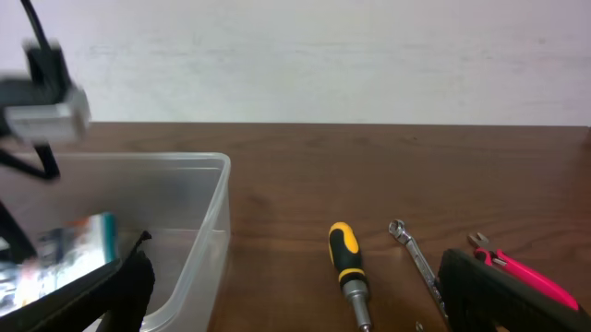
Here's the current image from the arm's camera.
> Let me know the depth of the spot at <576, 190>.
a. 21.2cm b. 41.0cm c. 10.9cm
b. 41.0cm
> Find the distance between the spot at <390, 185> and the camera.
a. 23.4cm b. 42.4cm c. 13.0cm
b. 42.4cm
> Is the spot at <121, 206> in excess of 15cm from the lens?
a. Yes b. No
a. Yes
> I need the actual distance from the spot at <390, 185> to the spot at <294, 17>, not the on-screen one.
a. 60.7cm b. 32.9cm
b. 32.9cm
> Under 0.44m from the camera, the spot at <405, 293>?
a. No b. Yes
b. Yes
